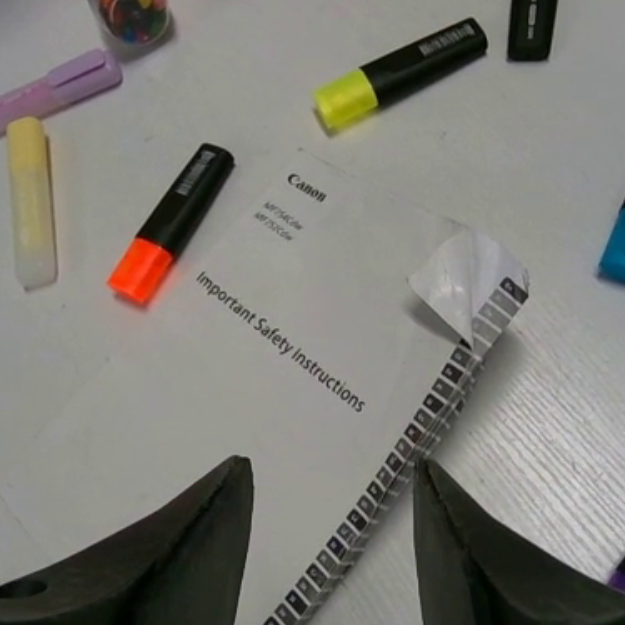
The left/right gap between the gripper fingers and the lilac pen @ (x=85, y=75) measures 7 in left.
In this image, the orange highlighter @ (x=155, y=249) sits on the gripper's left.
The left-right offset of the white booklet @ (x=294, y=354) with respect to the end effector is 1 in left.
